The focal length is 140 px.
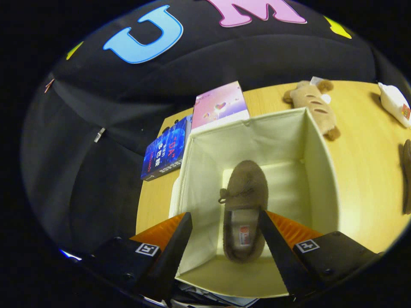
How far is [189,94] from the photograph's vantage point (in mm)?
605

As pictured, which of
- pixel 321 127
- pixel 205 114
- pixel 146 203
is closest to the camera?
pixel 321 127

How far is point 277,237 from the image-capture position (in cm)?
7.7

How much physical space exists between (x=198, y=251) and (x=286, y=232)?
0.180 m

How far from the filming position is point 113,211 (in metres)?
0.634

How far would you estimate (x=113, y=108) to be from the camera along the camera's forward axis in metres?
0.663

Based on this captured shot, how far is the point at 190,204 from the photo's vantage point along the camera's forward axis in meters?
0.205

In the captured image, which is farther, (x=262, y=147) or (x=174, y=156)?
(x=174, y=156)

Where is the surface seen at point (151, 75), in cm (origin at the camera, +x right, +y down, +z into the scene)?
(-26.2, -40.2, 50.8)

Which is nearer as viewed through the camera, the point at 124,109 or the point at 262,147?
the point at 262,147

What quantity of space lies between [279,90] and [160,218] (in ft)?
2.182

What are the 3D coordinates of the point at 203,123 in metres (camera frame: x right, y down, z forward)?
(-0.006, -0.094, 0.368)

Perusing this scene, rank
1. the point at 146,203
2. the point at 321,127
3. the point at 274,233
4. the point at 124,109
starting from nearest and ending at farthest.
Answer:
the point at 274,233
the point at 321,127
the point at 146,203
the point at 124,109

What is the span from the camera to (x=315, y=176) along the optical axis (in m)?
0.166

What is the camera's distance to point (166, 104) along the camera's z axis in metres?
0.675

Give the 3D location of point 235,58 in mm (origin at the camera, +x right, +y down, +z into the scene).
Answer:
(96, -424, 409)

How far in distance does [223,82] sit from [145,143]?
2.152ft

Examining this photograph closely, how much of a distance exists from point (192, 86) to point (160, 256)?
0.653m

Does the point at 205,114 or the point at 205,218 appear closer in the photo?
the point at 205,218

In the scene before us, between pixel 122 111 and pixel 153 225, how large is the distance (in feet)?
2.329

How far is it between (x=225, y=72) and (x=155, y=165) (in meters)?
0.482

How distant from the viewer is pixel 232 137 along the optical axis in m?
0.233

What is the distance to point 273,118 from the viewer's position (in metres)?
0.181
